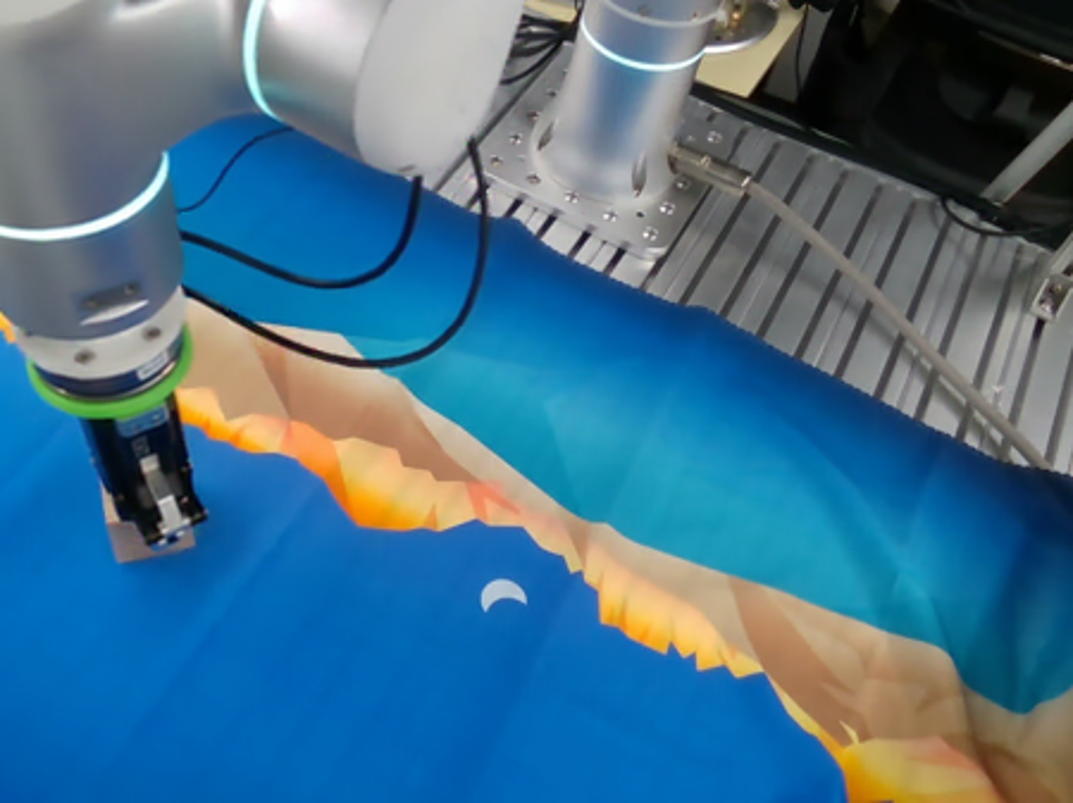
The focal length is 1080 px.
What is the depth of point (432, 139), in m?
0.474
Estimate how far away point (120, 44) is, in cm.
43.5
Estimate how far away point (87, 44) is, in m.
0.424
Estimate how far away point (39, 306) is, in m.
0.514
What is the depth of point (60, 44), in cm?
41.6
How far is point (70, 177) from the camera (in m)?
0.460
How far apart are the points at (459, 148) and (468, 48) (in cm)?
5.5
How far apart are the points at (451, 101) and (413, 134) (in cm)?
2.3
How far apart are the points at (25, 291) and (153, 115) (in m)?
0.105
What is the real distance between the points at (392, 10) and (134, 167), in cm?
13.6
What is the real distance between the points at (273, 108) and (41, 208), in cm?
11.1
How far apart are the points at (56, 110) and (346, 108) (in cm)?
11.7
